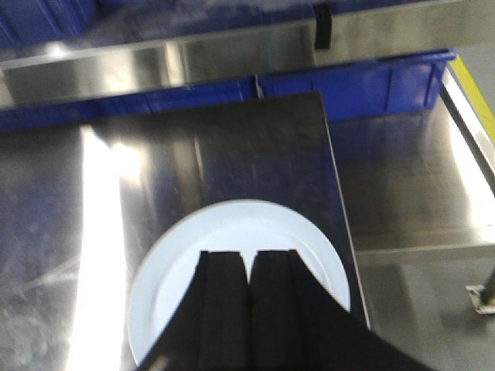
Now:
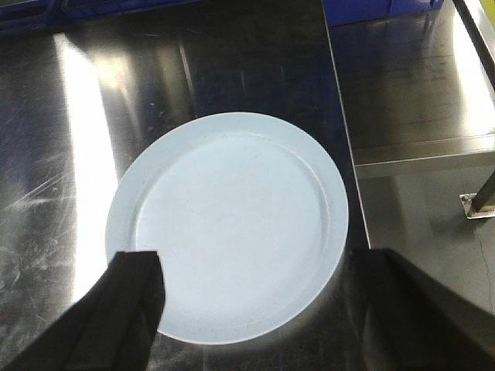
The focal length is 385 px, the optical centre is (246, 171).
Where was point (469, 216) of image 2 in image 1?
[478, 310]
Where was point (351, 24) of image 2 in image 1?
[352, 121]
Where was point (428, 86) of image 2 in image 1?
[426, 179]
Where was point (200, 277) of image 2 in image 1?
hidden
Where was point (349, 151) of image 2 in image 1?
[349, 241]
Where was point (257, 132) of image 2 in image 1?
[267, 219]
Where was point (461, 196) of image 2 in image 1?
[468, 289]
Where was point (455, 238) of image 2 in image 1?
[466, 332]
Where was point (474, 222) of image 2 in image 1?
[485, 318]
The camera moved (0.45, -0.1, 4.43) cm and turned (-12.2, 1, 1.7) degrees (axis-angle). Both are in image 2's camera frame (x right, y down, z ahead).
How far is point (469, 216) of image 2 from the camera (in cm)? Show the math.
In image 1: (478, 310)
Lens distortion: small
Without the rotation = (478, 310) rotated by (12.2, -1, -1.7) degrees = (460, 216)
Parallax in x = 460 - 469 = -9 px, too small to triangulate
Depth ≈ 104.2 cm
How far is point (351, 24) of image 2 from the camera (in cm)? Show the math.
In image 1: (352, 121)
Lens distortion: small
Without the rotation = (352, 121) rotated by (12.2, -1, -1.7) degrees = (347, 31)
Parallax in y = 31 - 24 = 7 px, too small to triangulate
Depth ≈ 101.8 cm
